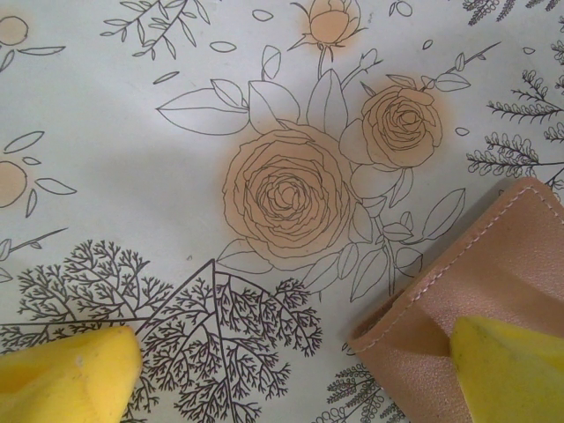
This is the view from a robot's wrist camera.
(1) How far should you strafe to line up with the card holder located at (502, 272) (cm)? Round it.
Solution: right by 6 centimetres
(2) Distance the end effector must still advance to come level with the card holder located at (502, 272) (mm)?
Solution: 12 millimetres
